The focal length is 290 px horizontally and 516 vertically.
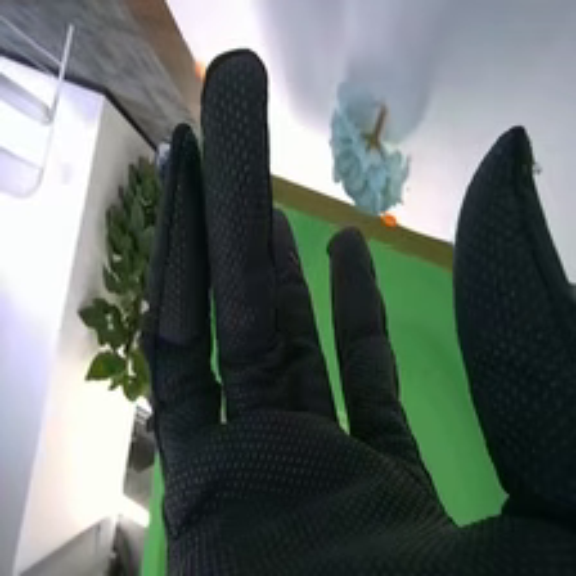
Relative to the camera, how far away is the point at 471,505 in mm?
1008

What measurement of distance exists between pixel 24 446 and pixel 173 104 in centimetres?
198.1

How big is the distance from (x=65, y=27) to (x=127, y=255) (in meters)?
1.081

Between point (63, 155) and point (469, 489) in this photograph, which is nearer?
point (469, 489)

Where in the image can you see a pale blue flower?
[369, 153]

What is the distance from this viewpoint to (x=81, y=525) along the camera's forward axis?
2.926 meters

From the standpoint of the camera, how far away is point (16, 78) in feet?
8.344

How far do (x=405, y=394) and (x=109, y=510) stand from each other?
3.574 metres

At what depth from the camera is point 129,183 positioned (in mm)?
2841

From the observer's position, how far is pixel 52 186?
248.6 centimetres

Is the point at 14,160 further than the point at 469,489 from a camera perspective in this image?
Yes

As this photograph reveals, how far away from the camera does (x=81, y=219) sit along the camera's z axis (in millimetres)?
2458

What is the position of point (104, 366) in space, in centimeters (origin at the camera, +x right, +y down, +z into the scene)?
(-168.5, 40.8, 260.4)

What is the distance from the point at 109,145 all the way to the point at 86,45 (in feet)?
1.907

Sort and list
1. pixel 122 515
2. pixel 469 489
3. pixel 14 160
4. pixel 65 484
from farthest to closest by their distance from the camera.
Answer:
pixel 122 515 > pixel 65 484 > pixel 14 160 > pixel 469 489

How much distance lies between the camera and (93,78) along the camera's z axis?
2.457 metres

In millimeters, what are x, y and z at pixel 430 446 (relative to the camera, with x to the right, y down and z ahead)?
(507, 326, 1047)

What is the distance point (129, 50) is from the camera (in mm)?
2020
